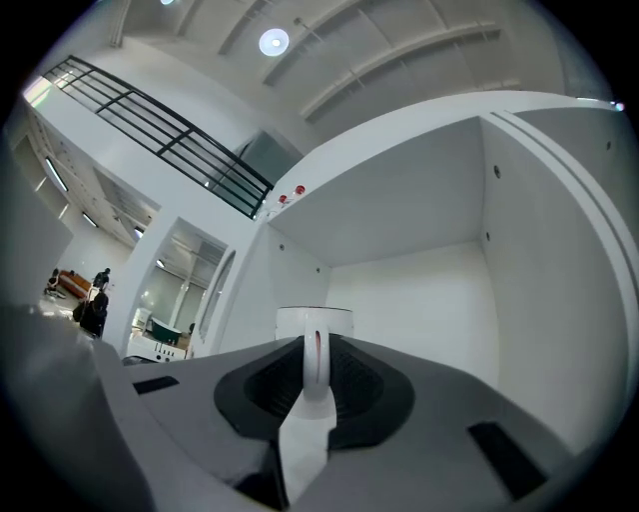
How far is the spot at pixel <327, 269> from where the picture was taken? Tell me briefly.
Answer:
The spot at pixel <327, 269> sits about 17.8 inches away.
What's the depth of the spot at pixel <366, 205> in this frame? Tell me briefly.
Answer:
Close to 9.5 inches.
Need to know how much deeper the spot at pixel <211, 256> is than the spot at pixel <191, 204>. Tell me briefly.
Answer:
Close to 35.4 inches.
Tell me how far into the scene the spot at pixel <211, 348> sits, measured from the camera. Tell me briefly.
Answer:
It's about 7.8 inches away.
